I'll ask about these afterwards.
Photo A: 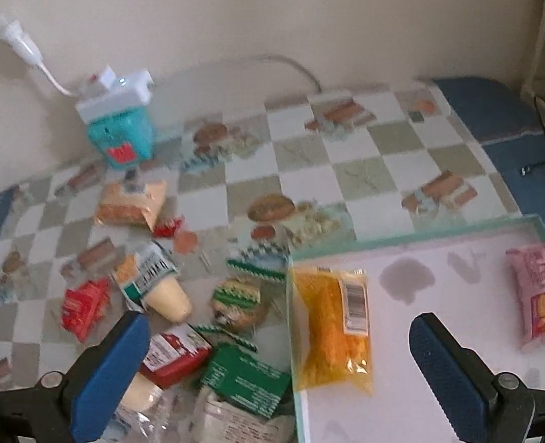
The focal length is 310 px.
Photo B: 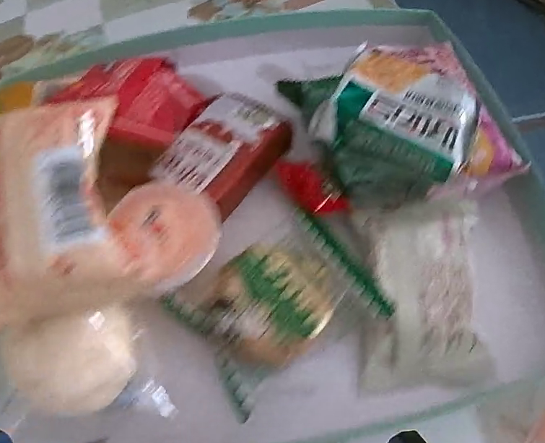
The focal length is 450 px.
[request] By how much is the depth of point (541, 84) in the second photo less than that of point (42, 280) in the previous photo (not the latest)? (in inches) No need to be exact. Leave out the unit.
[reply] 2
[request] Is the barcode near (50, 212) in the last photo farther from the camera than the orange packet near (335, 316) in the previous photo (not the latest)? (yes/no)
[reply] No.
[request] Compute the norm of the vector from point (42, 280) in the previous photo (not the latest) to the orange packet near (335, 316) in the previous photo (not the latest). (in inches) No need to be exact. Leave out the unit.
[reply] 15
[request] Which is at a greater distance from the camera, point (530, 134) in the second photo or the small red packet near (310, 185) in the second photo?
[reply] point (530, 134) in the second photo
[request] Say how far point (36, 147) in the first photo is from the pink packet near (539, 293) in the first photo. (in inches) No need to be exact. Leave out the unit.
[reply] 30
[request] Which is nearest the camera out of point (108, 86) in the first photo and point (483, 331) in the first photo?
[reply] point (483, 331) in the first photo
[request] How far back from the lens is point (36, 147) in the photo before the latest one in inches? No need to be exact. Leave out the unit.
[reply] 17
